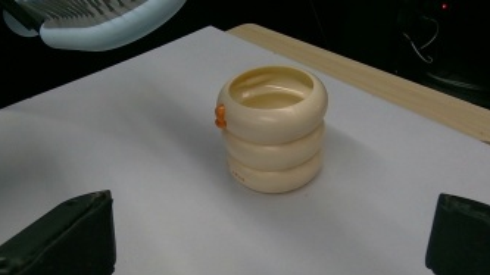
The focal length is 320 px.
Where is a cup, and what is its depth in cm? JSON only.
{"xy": [272, 131], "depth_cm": 26.9}
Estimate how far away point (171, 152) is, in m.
0.399
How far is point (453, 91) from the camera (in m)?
1.524
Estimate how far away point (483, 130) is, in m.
0.390
